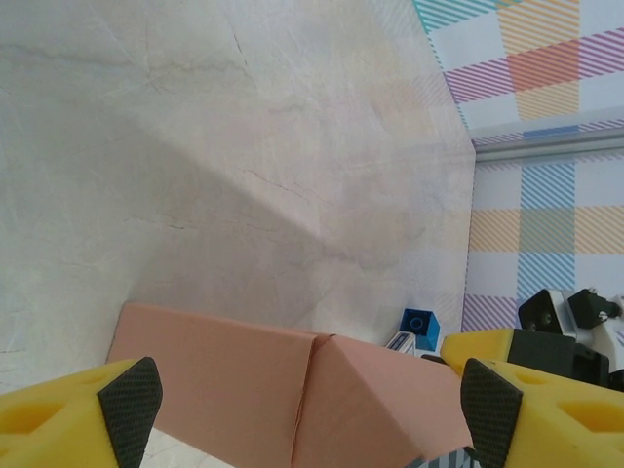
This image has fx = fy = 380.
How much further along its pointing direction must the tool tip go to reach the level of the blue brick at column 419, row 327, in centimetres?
26 centimetres
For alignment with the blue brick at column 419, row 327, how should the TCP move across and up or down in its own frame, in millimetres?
124 millimetres to the right / 202 millimetres down
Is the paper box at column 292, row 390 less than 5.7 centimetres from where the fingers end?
yes
